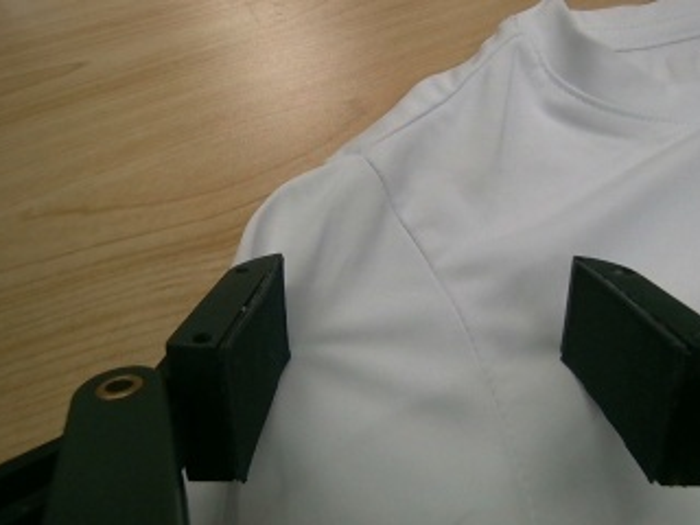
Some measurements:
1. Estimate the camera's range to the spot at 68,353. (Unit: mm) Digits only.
111
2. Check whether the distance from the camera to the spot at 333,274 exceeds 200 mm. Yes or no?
no
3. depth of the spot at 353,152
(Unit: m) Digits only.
0.134
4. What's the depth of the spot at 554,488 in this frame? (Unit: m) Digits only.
0.080
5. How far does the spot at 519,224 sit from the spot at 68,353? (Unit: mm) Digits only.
105
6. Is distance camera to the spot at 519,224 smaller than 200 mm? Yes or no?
yes
